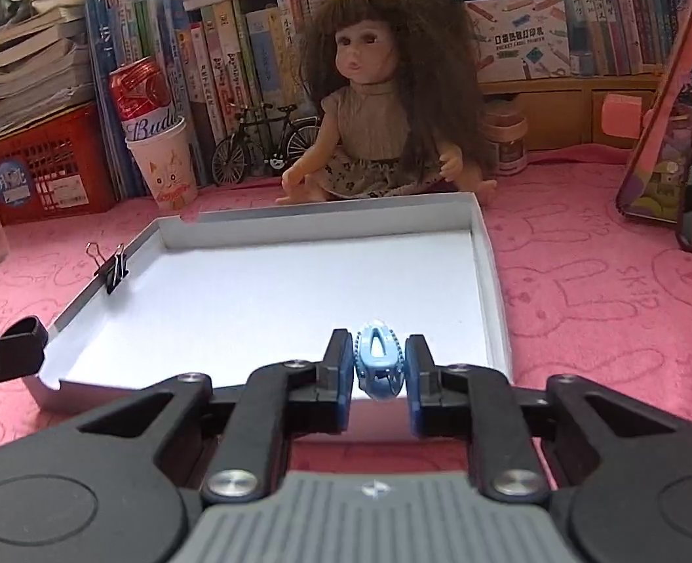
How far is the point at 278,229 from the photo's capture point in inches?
17.06

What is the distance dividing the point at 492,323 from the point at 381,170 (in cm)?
26.2

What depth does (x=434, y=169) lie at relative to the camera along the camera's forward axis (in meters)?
0.470

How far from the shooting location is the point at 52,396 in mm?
268

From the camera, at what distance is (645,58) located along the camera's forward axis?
47.2cm

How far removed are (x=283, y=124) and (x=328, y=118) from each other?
10.7 centimetres

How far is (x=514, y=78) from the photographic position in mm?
495

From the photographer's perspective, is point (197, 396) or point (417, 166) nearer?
point (197, 396)

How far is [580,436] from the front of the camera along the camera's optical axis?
0.229 feet

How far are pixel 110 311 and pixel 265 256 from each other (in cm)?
14.2

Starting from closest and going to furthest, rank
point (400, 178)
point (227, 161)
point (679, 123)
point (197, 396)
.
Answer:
point (197, 396) < point (679, 123) < point (400, 178) < point (227, 161)

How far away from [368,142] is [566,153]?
0.228 metres

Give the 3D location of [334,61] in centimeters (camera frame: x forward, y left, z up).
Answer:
(45.9, 1.4, 22.1)

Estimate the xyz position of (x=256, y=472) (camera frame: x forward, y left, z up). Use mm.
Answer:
(63, 13, -26)

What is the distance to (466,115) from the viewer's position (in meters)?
0.442

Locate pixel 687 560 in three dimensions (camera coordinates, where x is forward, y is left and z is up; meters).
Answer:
(0.038, -0.037, -0.033)

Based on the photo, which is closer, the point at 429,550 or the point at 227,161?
the point at 429,550

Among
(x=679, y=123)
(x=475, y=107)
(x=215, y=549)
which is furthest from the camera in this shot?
(x=475, y=107)

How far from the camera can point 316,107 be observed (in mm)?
518

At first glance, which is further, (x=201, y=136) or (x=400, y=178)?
(x=201, y=136)

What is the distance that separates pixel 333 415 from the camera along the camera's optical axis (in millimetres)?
97

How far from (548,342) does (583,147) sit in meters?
0.326
